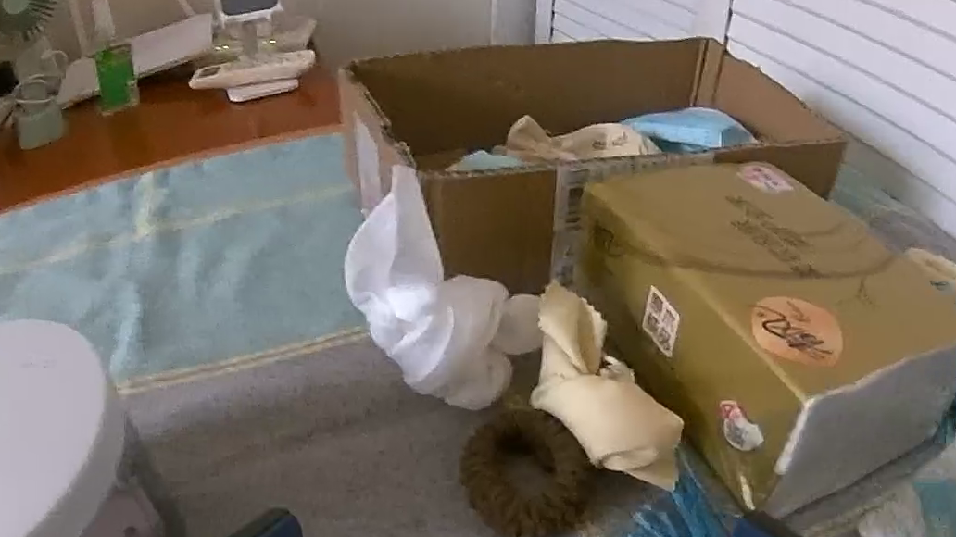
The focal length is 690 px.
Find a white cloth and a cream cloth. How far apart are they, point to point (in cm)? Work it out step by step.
White cloth: at (450, 336), depth ≈ 21.3 cm
Cream cloth: at (625, 432), depth ≈ 20.7 cm
Difference across the image ≈ 6.1 cm
Depth difference = 21.3 - 20.7 = 0.6 cm
Straight-line distance = √(difference across the image² + depth difference²) = √(6.1² + 0.6²) = 6.1 cm
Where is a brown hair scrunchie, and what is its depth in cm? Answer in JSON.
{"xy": [517, 432], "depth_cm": 22.4}
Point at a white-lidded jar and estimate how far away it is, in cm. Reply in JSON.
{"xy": [3, 449], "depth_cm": 13.4}
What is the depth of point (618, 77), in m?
0.382
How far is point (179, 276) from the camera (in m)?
0.302
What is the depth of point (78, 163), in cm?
53.1
